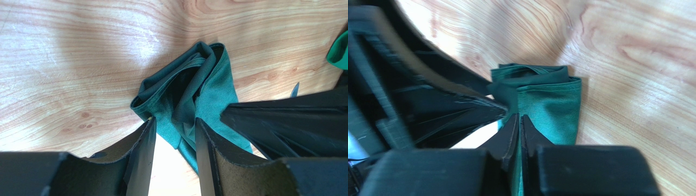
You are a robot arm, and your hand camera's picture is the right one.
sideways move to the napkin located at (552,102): Right: 3.2 cm
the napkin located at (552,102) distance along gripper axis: 2.1 cm
